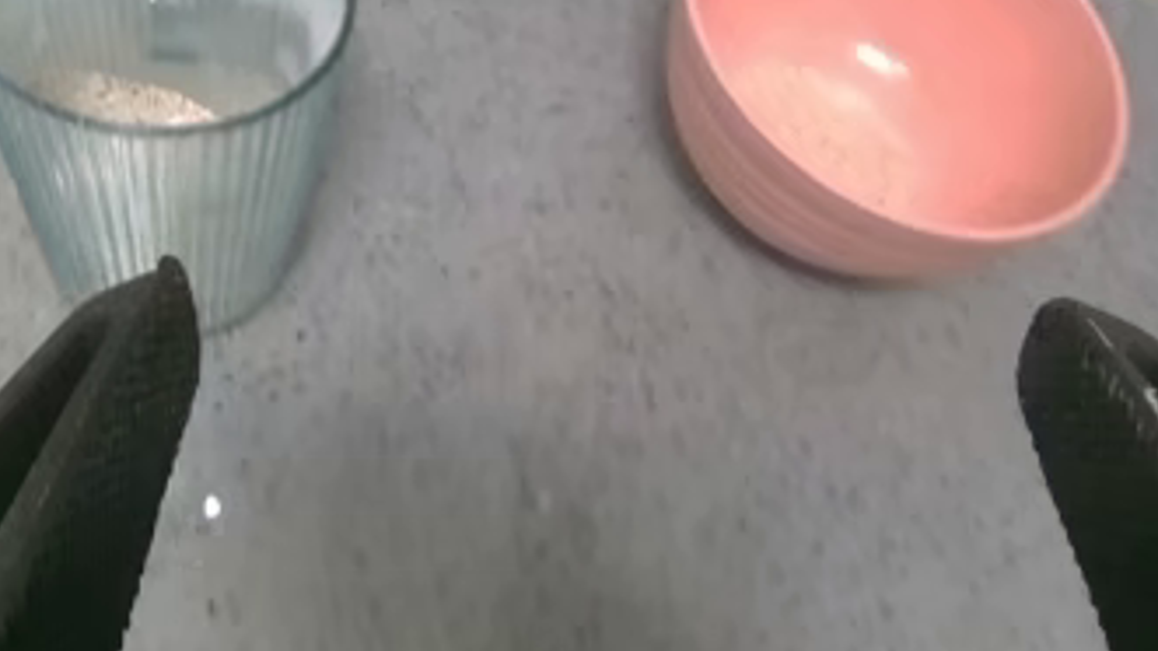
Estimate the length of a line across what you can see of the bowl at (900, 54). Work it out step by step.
Actual size ≈ 14.6 cm
Edges: (666, 66), (1121, 66)
Apparent size = 1121 - 666 = 455 px
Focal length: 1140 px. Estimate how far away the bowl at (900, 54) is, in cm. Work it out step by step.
Distance = focal length × actual size / apparent size = 1140 × 14.6 / 455 = 36.6 cm
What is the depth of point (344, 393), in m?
0.33
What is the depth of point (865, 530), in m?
0.35
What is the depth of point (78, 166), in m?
0.23
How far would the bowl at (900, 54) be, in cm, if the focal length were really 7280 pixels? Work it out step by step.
Distance = focal length × actual size / apparent size = 7280 × 14.6 / 455 = 233.6 cm
